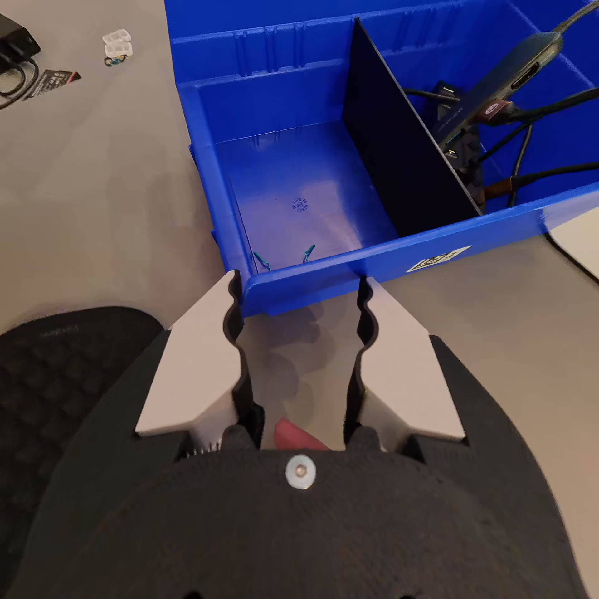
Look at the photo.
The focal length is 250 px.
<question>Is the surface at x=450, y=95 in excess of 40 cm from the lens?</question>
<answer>No</answer>
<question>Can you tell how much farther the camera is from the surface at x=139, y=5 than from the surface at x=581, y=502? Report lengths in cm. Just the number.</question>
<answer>24.2</answer>
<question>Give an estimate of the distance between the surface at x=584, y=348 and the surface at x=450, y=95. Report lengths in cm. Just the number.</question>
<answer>24.6</answer>
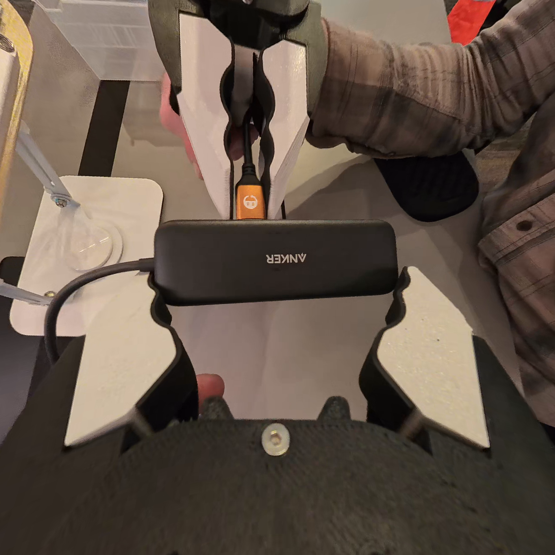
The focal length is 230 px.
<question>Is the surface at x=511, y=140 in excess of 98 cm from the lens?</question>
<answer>Yes</answer>
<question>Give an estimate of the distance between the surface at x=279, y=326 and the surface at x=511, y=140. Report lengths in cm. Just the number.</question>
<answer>181.8</answer>
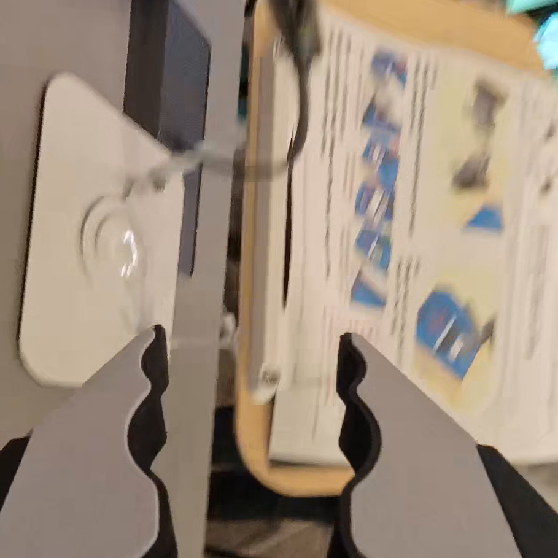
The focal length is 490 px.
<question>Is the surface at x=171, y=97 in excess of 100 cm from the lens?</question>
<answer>No</answer>
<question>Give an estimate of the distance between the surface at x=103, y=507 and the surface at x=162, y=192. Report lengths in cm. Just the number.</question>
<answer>44.3</answer>
